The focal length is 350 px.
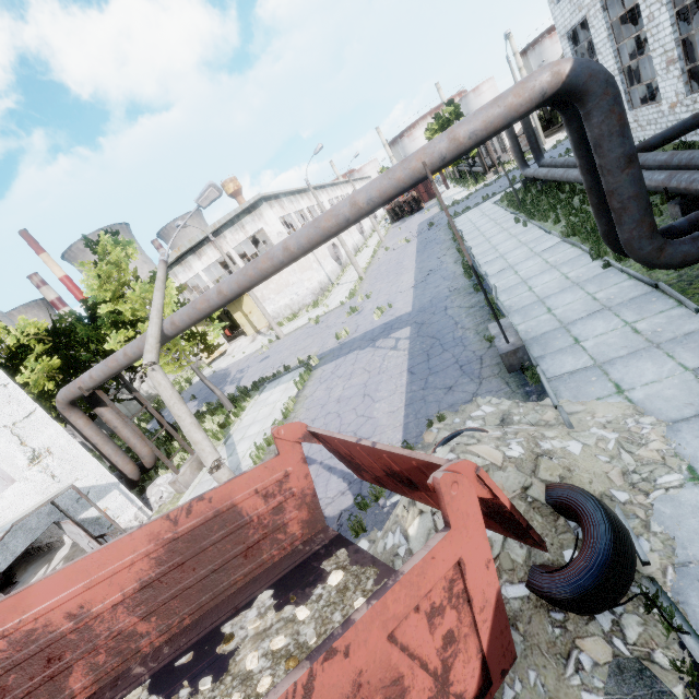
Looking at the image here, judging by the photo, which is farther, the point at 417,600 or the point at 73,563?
the point at 73,563

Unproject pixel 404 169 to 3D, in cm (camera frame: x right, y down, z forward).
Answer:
(109, -356, 693)

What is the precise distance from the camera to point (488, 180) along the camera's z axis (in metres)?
38.5

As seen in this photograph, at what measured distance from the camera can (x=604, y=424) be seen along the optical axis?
5.85m

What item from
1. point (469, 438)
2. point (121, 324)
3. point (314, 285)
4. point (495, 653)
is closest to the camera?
point (495, 653)

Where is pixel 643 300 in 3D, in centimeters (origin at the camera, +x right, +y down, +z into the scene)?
(673, -111, 800)

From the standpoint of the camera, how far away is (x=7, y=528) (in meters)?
8.50

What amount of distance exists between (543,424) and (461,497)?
4.76 metres

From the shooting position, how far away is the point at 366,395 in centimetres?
1150

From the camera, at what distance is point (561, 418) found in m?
6.41

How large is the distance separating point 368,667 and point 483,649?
1.20 m

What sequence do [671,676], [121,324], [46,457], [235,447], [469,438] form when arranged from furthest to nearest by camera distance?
[121,324], [235,447], [46,457], [469,438], [671,676]

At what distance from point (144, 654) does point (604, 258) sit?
43.3 feet

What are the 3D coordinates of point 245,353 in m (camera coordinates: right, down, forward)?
(-9.18, 0.34, 30.75)

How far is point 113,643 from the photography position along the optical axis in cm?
379

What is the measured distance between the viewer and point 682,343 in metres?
6.44

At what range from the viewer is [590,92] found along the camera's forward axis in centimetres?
591

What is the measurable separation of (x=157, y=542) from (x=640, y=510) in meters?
6.03

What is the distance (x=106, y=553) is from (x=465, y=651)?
3.71m

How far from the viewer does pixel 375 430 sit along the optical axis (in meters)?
9.51

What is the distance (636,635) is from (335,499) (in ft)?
18.1

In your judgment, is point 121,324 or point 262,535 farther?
point 121,324

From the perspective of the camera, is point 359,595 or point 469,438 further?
point 469,438
